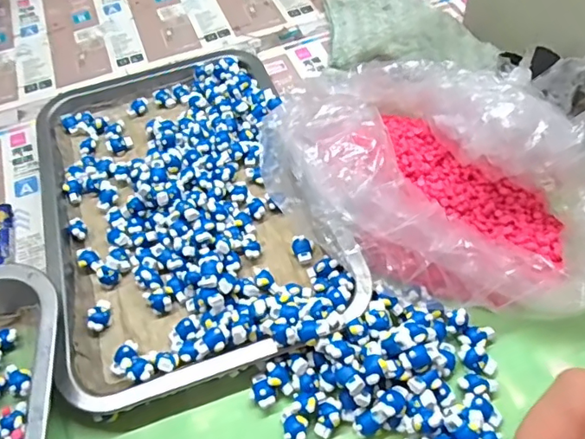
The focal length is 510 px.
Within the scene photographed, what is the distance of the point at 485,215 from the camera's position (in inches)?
14.52

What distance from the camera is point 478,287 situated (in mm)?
326

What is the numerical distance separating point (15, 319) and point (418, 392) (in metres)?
0.273

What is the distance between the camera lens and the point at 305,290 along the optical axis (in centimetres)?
35.0

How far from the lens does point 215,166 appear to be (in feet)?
1.352

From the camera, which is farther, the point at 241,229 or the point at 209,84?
the point at 209,84

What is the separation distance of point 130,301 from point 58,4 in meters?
0.428

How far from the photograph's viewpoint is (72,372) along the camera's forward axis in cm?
31.7

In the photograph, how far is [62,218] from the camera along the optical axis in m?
0.394

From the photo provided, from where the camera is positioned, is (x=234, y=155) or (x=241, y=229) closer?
(x=241, y=229)

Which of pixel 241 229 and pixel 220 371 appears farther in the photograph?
pixel 241 229

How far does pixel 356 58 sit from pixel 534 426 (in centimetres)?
38.5

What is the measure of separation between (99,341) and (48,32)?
1.308 ft

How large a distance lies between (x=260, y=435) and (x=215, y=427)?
0.095ft

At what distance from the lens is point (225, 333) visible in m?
0.320

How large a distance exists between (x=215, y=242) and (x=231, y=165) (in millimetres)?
85

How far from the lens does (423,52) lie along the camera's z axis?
46.2cm

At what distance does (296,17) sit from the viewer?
561 mm

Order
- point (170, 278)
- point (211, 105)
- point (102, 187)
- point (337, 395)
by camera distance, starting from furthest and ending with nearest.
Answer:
point (211, 105), point (102, 187), point (170, 278), point (337, 395)

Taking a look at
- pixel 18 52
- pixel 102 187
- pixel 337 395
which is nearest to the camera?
pixel 337 395

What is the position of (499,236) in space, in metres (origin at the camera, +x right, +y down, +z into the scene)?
(0.141, 0.012, 0.357)

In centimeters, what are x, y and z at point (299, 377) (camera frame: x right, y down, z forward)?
(0.4, 9.7, 31.6)

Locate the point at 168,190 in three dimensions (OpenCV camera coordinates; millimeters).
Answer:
(-93, -21, 382)
